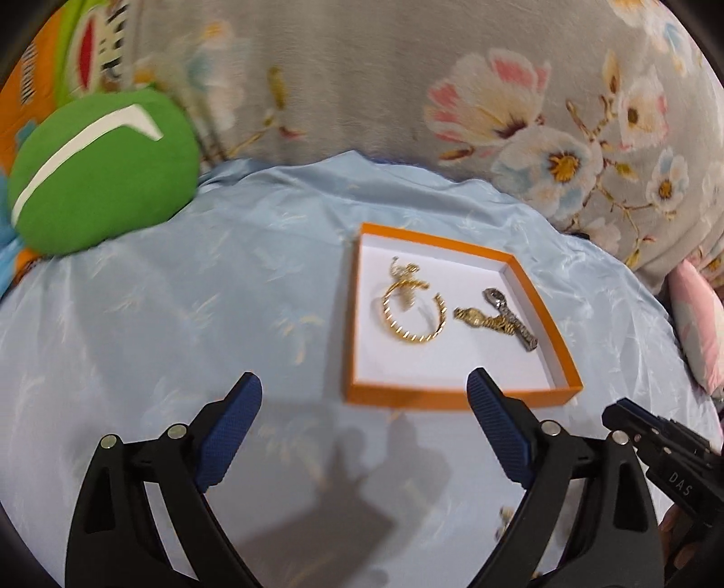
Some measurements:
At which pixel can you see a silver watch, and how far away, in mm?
(511,317), 271 mm

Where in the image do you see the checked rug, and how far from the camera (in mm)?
Checked rug not visible

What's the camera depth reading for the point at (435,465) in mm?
152

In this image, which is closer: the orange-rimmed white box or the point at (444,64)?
orange-rimmed white box

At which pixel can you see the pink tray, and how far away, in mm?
Not visible

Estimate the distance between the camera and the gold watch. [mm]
262

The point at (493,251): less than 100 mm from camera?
No

